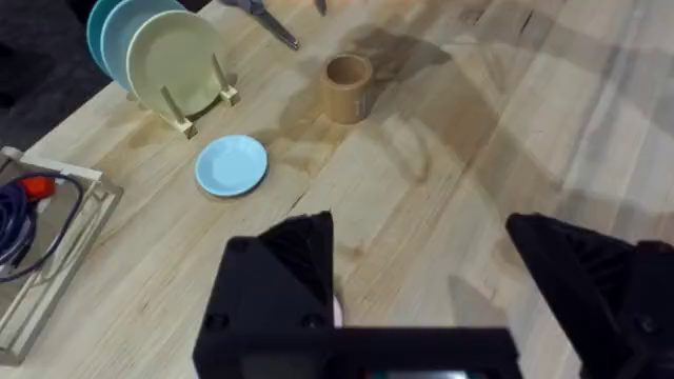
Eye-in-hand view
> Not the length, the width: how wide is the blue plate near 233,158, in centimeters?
7.8 cm
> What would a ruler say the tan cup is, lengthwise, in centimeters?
7.7 cm
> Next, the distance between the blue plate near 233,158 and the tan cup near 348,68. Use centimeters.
16.6 cm
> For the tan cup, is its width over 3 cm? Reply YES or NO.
YES
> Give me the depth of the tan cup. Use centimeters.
43.7 cm
